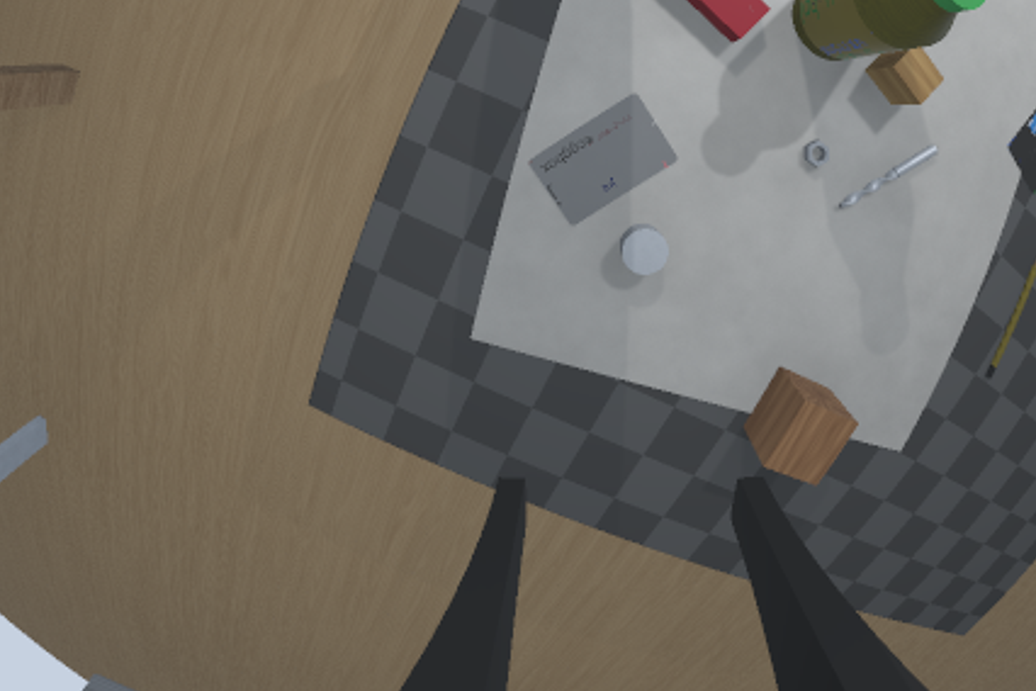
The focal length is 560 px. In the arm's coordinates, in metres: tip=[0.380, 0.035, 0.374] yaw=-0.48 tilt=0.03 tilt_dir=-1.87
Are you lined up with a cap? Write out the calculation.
Cap: pixel (643, 249)
Where the gripper would land: (592, 219)
Error right in the image ≈ 0.033 m
Error up in the image ≈ -0.016 m
Image right, in the arm's axes = (cos(yaw), sin(yaw)) = (cos(-0.48), sin(-0.48)) = (0.887, -0.462)
Image up, in the arm's axes = (-sin(yaw), cos(yaw)) = (0.462, 0.887)
Move = error right × image right + error up × image up = 0.033 × (0.887, -0.462) + (-0.016) × (0.462, 0.887) = (0.022, -0.029) m
Goal = tip + move = (0.380, 0.035) + (0.022, -0.029) = (0.402, 0.006) m
Distance to move = √(0.022² + (-0.029)²) = 0.036 m
Lined up (within 0.02 m)? 0.036 ≥ 0.02, so no
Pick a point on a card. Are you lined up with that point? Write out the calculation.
Card: pixel (604, 159)
Where the gripper would land: (592, 219)
Error right in the image ≈ 0.007 m
Error up in the image ≈ 0.041 m
Image right, in the arm's axes = (cos(yaw), sin(yaw)) = (cos(-0.48), sin(-0.48)) = (0.887, -0.462)
Image up, in the arm's axes = (-sin(yaw), cos(yaw)) = (0.462, 0.887)
Move = error right × image right + error up × image up = 0.007 × (0.887, -0.462) + 0.041 × (0.462, 0.887) = (0.025, 0.033) m
Goal = tip + move = (0.380, 0.035) + (0.025, 0.033) = (0.405, 0.068) m
Distance to move = √(0.025² + 0.033²) = 0.041 m
Lined up (within 0.02 m)? 0.041 ≥ 0.02, so no
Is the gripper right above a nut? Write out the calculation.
Nut: pixel (823, 154)
Where the gripper would land: (592, 219)
Error right in the image ≈ 0.160 m
Error up in the image ≈ 0.054 m
Image right, in the arm's axes = (cos(yaw), sin(yaw)) = (cos(-0.48), sin(-0.48)) = (0.887, -0.462)
Image up, in the arm's axes = (-sin(yaw), cos(yaw)) = (0.462, 0.887)
Move = error right × image right + error up × image up = 0.160 × (0.887, -0.462) + 0.054 × (0.462, 0.887) = (0.167, -0.026) m
Goal = tip + move = (0.380, 0.035) + (0.167, -0.026) = (0.547, 0.009) m
Distance to move = √(0.167² + (-0.026)²) = 0.169 m
Lined up (within 0.02 m)? 0.169 ≥ 0.02, so no
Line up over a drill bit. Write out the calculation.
Drill bit: pixel (891, 173)
Where the gripper would land: (592, 219)
Error right in the image ≈ 0.218 m
Error up in the image ≈ 0.046 m
Image right, in the arm's axes = (cos(yaw), sin(yaw)) = (cos(-0.48), sin(-0.48)) = (0.887, -0.462)
Image up, in the arm's axes = (-sin(yaw), cos(yaw)) = (0.462, 0.887)
Move = error right × image right + error up × image up = 0.218 × (0.887, -0.462) + 0.046 × (0.462, 0.887) = (0.215, -0.060) m
Goal = tip + move = (0.380, 0.035) + (0.215, -0.060) = (0.595, -0.025) m
Distance to move = √(0.215² + (-0.060)²) = 0.223 m
Lined up already (within 0.02 m)? 0.223 ≥ 0.02, so no
